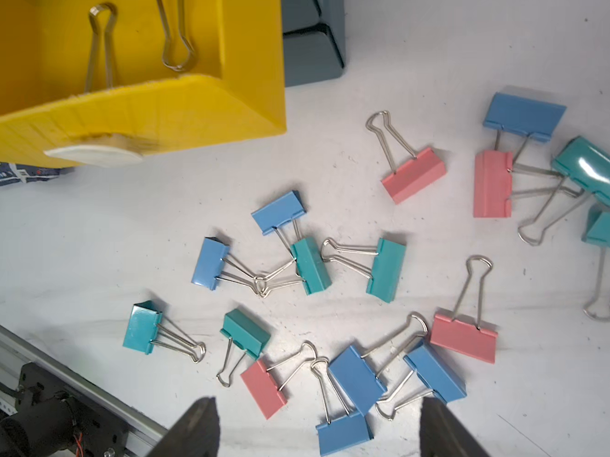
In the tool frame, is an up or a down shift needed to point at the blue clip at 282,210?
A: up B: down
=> B
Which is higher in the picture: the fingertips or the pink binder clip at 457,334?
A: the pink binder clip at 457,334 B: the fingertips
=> A
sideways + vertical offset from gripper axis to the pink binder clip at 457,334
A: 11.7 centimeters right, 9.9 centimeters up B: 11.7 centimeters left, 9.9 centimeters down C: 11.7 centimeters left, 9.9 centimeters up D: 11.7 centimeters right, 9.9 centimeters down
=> D
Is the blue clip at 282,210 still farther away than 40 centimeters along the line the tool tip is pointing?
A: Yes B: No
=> B
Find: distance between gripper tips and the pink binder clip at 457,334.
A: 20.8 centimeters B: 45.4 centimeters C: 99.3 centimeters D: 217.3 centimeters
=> A
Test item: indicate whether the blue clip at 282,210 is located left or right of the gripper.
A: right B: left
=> B
